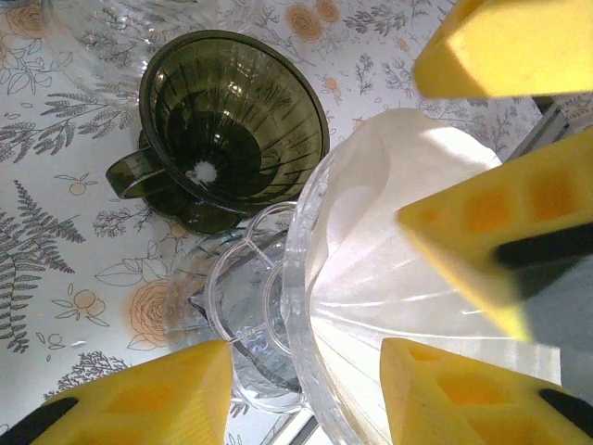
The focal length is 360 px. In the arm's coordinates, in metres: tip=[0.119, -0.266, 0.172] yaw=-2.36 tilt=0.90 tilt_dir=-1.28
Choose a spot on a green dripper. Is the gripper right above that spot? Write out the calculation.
Green dripper: at (232, 120)
Where the gripper would land: (178, 346)
Offset right in the image ≈ 0.015 m
Offset up in the image ≈ 0.144 m
Image right, in the arm's axes = (cos(yaw), sin(yaw)) = (cos(-2.36), sin(-2.36)) = (-0.710, -0.704)
Image up, in the arm's axes = (-sin(yaw), cos(yaw)) = (0.704, -0.710)
Move = offset right × image right + offset up × image up = 0.015 × (-0.710, -0.704) + 0.144 × (0.704, -0.710) = (0.091, -0.113) m
Goal = tip + move = (0.119, -0.266) + (0.091, -0.113) = (0.210, -0.379) m
Distance to move = √(0.091² + (-0.113)²) = 0.145 m
Lined up (within 0.02 m)? 0.145 ≥ 0.02, so no
